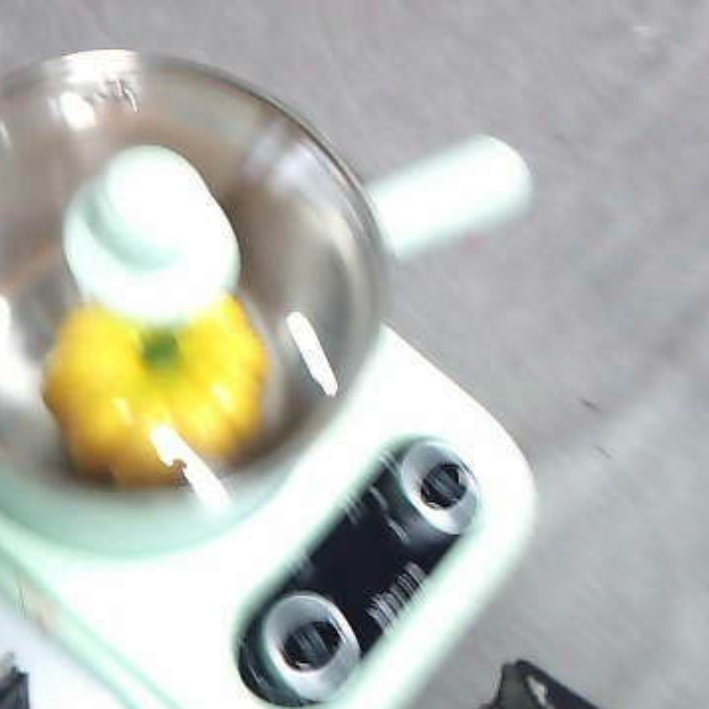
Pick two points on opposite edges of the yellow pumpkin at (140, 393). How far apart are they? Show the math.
Actual size ≈ 7.6 cm
Edges: (44, 399), (262, 386)
Size in pixels = √((262 - 44)² + (399 - 386)²) = 218 px
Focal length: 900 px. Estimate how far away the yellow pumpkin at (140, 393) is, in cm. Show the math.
Distance = focal length · actual size / size in pixels = 900 · 7.6 / 218 = 31.4 cm
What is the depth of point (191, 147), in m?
0.310
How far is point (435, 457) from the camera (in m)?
0.361
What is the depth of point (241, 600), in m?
0.347
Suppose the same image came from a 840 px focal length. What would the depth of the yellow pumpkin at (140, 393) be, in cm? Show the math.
Distance = focal length · actual size / size in pixels = 840 · 7.6 / 218 = 29.3 cm
